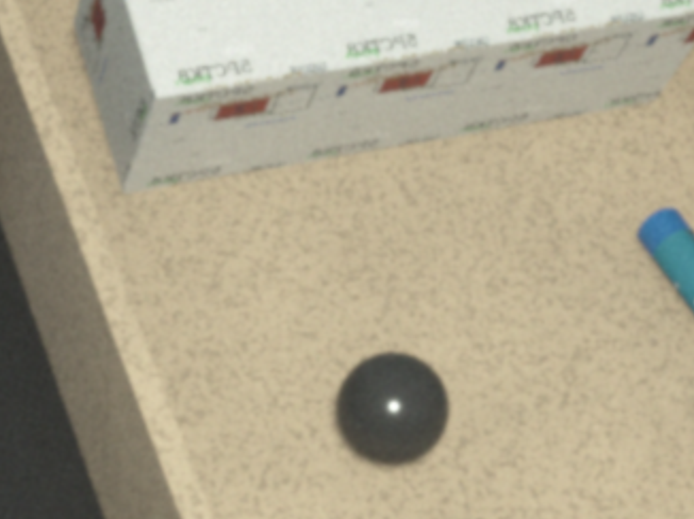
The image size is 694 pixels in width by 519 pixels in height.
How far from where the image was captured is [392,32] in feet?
2.732

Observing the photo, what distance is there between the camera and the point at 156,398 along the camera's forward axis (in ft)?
2.370

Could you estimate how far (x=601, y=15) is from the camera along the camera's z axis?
2.803ft

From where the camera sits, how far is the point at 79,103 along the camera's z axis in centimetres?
88.6

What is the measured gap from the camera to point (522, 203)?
34.88 inches

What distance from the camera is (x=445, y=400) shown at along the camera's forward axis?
2.604 ft

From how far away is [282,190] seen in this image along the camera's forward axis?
0.874 meters
